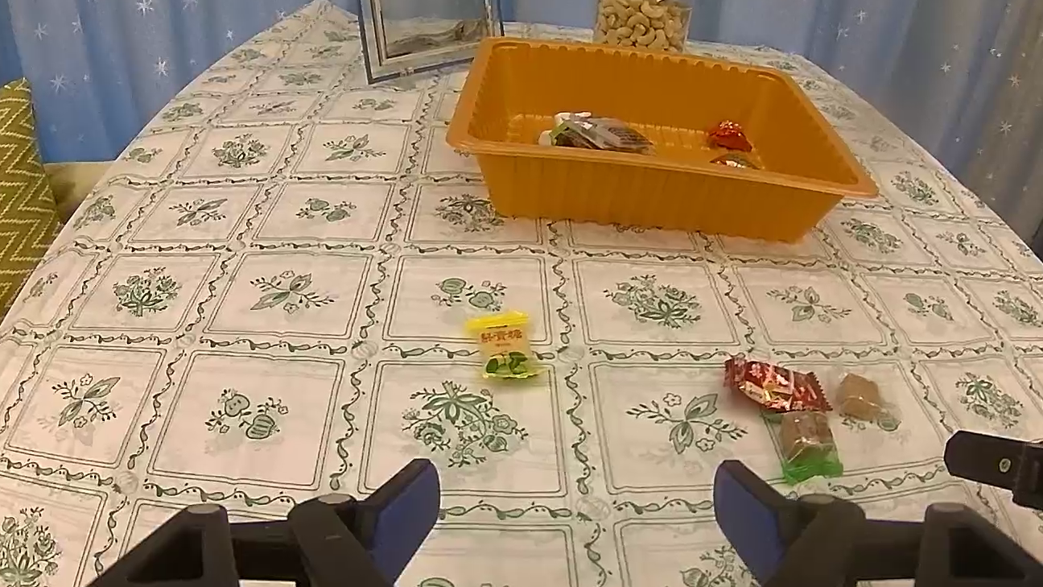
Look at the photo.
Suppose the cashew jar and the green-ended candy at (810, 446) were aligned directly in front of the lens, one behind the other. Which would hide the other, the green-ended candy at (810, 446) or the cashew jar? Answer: The green-ended candy.
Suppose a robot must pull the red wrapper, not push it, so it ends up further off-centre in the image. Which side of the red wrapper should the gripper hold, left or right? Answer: Right.
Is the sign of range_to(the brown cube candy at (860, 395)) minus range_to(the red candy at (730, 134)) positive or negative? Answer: Negative.
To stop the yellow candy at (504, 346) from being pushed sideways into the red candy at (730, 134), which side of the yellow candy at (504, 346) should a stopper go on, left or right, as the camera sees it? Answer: Right.
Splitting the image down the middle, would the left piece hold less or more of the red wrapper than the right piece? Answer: Less.
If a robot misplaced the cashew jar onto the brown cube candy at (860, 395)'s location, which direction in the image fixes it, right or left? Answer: Left.
